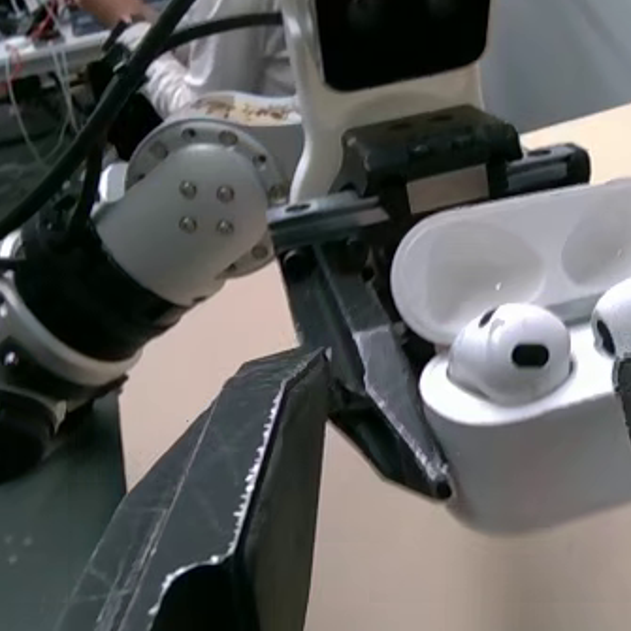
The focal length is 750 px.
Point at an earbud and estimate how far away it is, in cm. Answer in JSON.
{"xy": [511, 355], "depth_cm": 10.6}
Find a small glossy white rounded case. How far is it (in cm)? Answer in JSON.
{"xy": [539, 464], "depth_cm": 11.4}
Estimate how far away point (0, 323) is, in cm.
25.5
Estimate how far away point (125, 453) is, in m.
0.40
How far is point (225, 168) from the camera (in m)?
0.24
